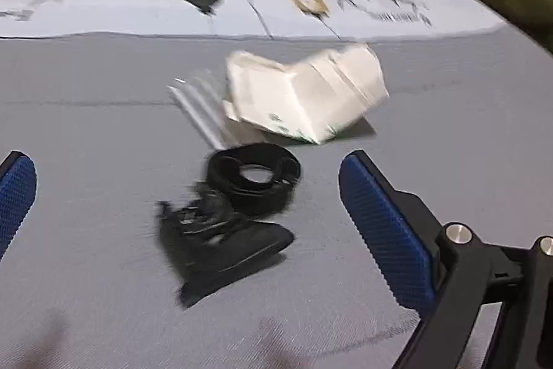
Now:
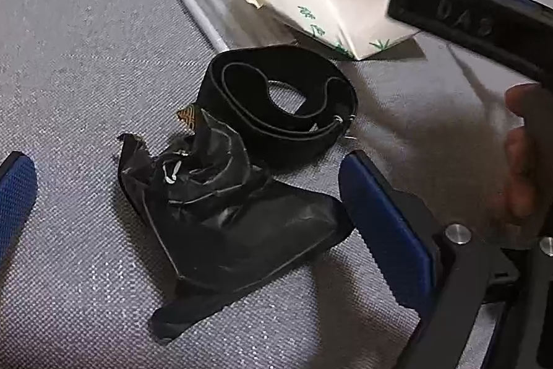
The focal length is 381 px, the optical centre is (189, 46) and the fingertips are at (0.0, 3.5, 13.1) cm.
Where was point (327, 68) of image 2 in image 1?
[283, 153]
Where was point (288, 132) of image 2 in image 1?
[255, 192]
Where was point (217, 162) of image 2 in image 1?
[212, 211]
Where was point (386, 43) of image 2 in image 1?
[338, 127]
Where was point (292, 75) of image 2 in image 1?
[262, 159]
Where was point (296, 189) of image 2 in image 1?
[259, 222]
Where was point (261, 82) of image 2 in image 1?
[238, 167]
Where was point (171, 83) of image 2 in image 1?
[189, 172]
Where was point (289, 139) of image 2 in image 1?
[255, 196]
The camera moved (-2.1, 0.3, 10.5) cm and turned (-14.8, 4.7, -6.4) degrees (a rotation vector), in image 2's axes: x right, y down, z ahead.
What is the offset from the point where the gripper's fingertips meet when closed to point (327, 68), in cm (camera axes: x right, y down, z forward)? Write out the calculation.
Match in image 1: (283, 153)
Lens distortion: small
Corrected for the turn = (283, 153) rotated by (14.8, -4.7, 6.4) degrees = (241, 59)
Disparity in x = 241 - 327 = -86 px
Pixels from centre = 241 - 189 = 52 px
Depth = (focal length * move right - pixels from centre * move ahead) / disparity = (381 * (-2.1) - 52 * 10.5) / (-86) = (-800.1 - 546) / (-86) = -1346.1 / (-86) = 15.7 cm
Right of the camera ~ 5.9 cm
Down from the camera ~ 0.9 cm
Offset = (right, down, depth) - fingertips = (5.9, 0.9, 15.7) - (0.0, 3.5, 13.1) = (5.9, -2.6, 2.6) cm
If I closed now, would that point be between the fingertips? no
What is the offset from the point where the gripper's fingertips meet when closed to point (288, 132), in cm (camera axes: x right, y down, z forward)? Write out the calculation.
Match in image 1: (255, 192)
Lens distortion: small
Corrected for the turn = (255, 192) rotated by (14.8, -4.7, 6.4) degrees = (210, 91)
Disparity in x = 210 - 288 = -78 px
Pixels from centre = 210 - 189 = 21 px
Depth = (focal length * move right - pixels from centre * move ahead) / disparity = (381 * (-2.1) - 21 * 10.5) / (-78) = (-800.1 - 220.5) / (-78) = -1020.6 / (-78) = 13.1 cm
Right of the camera ~ 3.5 cm
Down from the camera ~ 3.1 cm
Offset = (right, down, depth) - fingertips = (3.5, 3.1, 13.1) - (0.0, 3.5, 13.1) = (3.5, -0.4, 0.0) cm
If I closed now, would that point be between the fingertips? maybe
